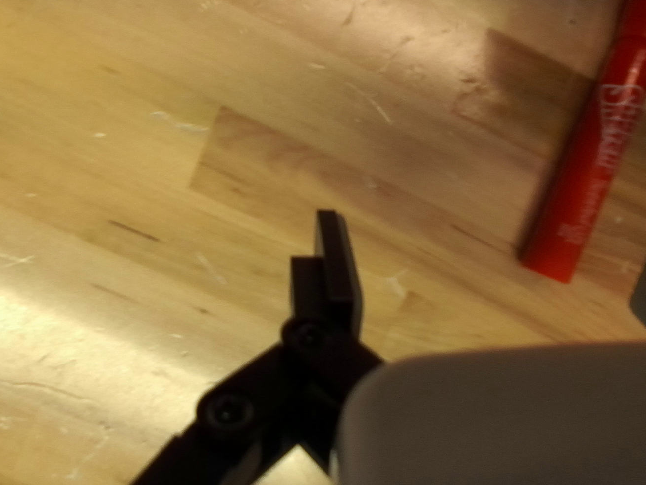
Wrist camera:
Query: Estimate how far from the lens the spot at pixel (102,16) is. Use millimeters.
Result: 183 mm
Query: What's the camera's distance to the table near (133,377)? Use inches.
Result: 8.0 in
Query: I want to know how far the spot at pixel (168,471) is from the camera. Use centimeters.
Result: 8.3 cm
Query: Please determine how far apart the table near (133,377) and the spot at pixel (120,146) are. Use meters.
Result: 0.091 m
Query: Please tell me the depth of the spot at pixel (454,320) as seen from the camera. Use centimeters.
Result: 22.2 cm
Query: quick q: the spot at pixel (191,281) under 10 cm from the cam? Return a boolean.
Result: False
